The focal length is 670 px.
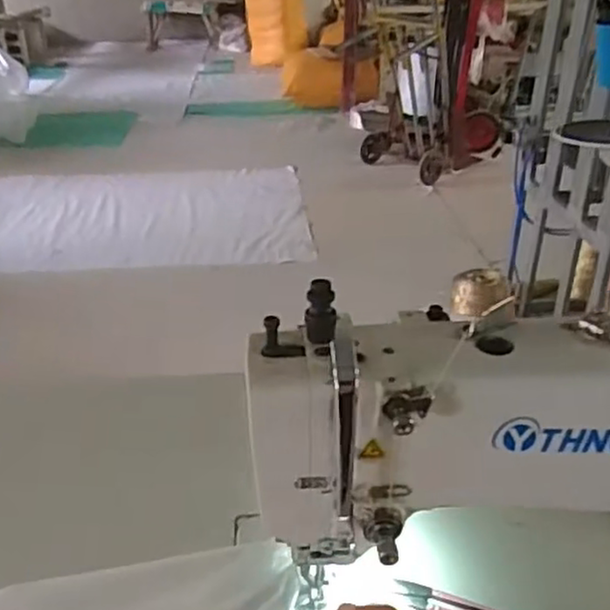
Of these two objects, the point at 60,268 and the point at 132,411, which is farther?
the point at 60,268

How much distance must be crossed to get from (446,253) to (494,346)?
7.749 ft

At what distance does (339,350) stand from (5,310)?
101.32 inches

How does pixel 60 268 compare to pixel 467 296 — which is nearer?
pixel 467 296

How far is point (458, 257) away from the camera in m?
2.692

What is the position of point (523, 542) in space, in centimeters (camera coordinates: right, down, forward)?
(18.3, 19.8, 55.7)

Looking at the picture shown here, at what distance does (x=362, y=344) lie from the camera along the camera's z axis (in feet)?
1.346

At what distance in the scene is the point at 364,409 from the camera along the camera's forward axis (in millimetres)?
379

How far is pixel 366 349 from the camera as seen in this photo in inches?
15.99

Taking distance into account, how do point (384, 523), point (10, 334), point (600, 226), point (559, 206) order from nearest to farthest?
point (384, 523) < point (600, 226) < point (559, 206) < point (10, 334)

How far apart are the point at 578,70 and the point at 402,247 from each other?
112.5cm

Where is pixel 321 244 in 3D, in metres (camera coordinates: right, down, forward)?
(0.067, -0.250, 2.802)

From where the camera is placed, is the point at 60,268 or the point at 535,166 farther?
the point at 60,268

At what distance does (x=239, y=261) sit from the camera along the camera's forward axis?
107.87 inches

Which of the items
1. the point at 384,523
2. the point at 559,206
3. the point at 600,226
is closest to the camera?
the point at 384,523

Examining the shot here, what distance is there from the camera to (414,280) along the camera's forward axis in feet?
8.342

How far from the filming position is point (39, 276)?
264.8cm

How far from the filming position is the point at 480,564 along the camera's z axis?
55.2 cm

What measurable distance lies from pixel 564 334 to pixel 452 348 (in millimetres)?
78

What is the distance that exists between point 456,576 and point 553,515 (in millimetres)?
95

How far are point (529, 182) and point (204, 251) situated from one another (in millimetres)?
1319

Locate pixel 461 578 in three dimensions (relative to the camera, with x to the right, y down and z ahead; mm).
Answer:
(128, 223, 543)

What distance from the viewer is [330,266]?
264.2 centimetres
